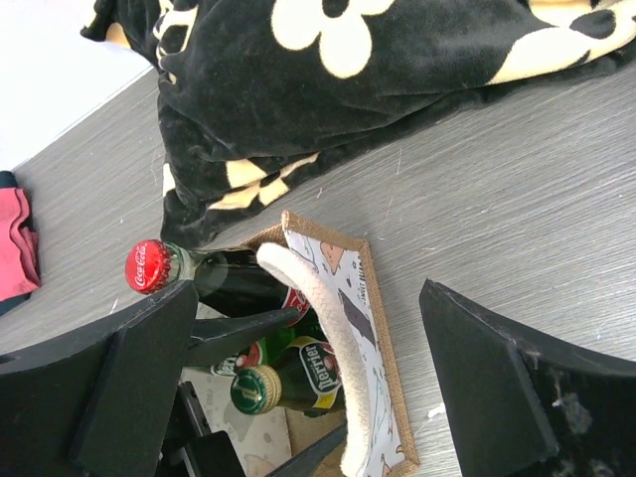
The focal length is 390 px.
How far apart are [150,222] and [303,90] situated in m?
0.317

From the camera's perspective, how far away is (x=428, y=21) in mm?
303

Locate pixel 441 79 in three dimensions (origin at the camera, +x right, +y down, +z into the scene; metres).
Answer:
(0.103, -0.131, 0.309)

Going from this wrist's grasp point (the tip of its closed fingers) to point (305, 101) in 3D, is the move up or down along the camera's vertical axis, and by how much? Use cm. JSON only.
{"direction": "up", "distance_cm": 14.3}

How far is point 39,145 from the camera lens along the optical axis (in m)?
0.682

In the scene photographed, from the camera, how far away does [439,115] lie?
377mm

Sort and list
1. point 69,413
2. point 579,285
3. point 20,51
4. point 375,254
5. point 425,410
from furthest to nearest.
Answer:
point 20,51, point 375,254, point 425,410, point 579,285, point 69,413

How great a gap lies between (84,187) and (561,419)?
69.3 centimetres

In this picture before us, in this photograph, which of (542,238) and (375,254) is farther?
(375,254)

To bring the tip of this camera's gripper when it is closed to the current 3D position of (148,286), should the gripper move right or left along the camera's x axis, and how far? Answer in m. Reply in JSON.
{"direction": "left", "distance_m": 0.077}

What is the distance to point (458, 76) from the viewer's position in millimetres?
307

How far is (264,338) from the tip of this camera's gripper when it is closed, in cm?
11.9

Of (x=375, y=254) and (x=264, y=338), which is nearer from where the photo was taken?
(x=264, y=338)

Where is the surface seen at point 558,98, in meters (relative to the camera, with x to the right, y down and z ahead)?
(0.220, -0.129, 0.345)

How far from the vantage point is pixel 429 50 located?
303 mm

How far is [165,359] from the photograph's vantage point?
0.120 meters

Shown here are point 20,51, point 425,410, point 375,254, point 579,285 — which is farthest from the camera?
point 20,51

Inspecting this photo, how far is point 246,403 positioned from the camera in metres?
0.222

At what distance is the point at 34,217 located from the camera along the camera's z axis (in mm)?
663

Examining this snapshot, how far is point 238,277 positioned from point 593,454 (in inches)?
7.71

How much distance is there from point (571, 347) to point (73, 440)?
0.340 feet

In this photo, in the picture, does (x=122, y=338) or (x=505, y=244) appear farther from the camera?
(x=505, y=244)

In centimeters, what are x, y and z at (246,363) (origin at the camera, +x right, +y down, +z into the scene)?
(-4.1, 7.5, 24.2)

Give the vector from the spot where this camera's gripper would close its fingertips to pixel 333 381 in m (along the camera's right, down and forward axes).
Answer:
(0.017, 0.079, 0.122)

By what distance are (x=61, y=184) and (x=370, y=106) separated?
56.1 cm

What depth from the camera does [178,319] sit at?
5.17 inches

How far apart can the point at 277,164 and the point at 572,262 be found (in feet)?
0.971
